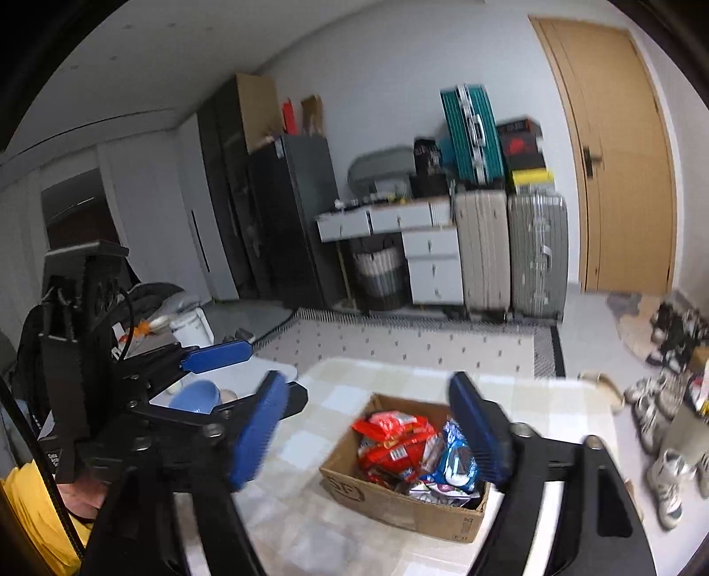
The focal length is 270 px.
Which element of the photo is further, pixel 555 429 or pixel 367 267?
pixel 367 267

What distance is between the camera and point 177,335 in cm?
83.5

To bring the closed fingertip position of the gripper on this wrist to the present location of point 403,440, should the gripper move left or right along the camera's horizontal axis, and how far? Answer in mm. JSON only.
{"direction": "right", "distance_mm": 44}

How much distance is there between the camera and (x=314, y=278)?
2.121m

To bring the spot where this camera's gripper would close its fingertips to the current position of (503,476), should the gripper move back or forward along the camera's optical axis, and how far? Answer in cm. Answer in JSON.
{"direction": "back", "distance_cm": 6.1}

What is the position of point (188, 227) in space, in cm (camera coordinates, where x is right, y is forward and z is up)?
(-229.6, 286.4, 103.2)

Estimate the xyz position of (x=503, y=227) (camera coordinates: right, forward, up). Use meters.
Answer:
(0.754, 1.322, 0.443)

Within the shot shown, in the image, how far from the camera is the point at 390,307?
1.972 meters

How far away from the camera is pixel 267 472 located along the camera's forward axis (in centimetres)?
39.3

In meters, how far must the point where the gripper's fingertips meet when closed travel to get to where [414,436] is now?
0.220

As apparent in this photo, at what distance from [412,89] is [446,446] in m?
2.201

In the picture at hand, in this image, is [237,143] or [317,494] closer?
[317,494]

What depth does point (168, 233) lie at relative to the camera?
2657 mm

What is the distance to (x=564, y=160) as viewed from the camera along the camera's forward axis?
4.217 ft

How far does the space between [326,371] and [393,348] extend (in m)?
0.942

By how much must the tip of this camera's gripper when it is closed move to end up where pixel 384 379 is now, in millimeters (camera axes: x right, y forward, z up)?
(39, 461, -122)

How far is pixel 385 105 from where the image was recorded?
66.36 inches

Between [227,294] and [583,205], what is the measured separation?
144.12 inches

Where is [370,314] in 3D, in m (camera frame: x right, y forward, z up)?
(0.029, 2.020, -0.051)

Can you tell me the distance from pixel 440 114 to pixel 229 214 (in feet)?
7.193

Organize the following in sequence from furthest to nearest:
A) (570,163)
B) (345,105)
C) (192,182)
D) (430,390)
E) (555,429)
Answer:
(192,182), (345,105), (570,163), (430,390), (555,429)

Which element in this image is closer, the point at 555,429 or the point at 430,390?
the point at 555,429

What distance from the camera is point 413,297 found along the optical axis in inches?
72.15

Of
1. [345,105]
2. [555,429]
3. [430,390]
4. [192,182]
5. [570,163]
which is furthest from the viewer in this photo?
[192,182]

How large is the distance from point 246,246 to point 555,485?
111.50 inches

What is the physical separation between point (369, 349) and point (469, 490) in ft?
4.550

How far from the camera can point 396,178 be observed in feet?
6.024
